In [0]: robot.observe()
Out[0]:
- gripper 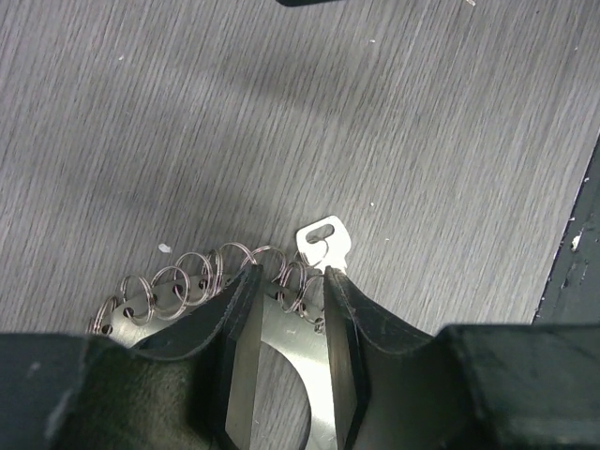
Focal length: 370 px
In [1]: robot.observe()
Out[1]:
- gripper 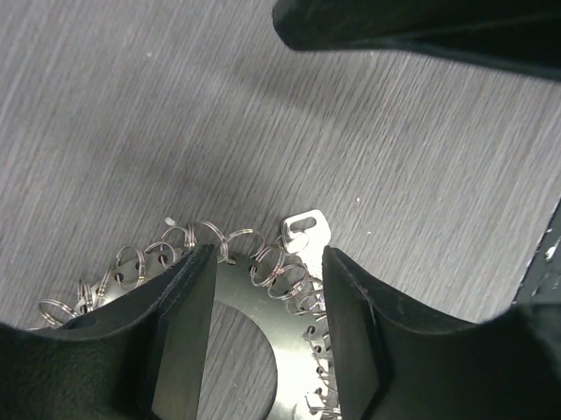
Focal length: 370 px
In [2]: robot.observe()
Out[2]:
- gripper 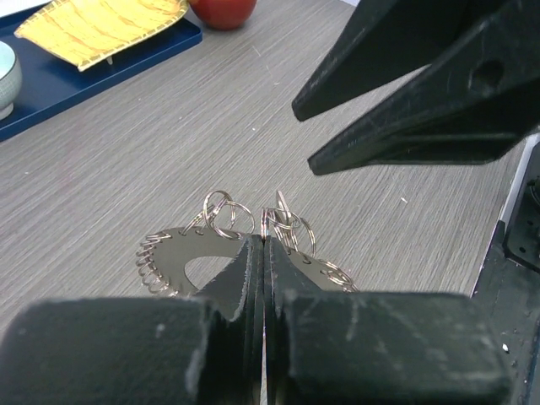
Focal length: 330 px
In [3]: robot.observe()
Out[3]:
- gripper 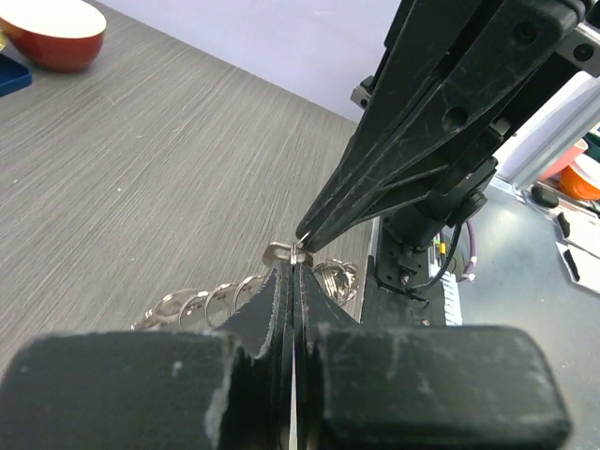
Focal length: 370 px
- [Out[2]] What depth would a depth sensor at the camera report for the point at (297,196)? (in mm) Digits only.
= 355
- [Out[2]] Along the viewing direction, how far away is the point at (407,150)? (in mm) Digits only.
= 146
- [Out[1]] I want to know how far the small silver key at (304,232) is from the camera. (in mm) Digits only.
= 191
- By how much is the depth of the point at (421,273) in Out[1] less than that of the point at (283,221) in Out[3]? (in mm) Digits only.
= 242
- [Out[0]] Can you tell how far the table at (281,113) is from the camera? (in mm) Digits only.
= 164
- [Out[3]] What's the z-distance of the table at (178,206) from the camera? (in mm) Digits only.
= 401
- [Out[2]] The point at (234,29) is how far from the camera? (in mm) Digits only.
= 521
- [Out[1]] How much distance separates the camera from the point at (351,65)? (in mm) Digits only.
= 189
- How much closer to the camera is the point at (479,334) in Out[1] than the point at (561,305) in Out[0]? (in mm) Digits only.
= 154
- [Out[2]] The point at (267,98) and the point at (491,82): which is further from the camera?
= point at (267,98)
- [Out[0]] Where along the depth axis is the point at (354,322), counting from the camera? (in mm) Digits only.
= 86
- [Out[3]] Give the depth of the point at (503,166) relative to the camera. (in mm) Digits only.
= 725
